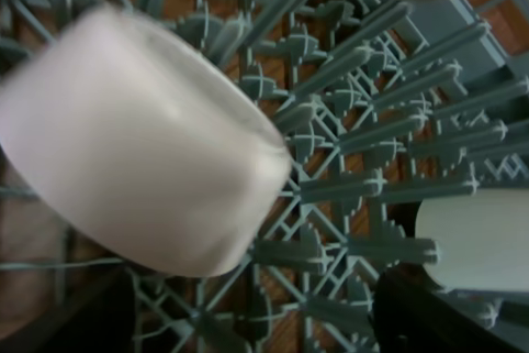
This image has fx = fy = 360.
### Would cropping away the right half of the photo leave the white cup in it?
No

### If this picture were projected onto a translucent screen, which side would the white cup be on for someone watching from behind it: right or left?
Left

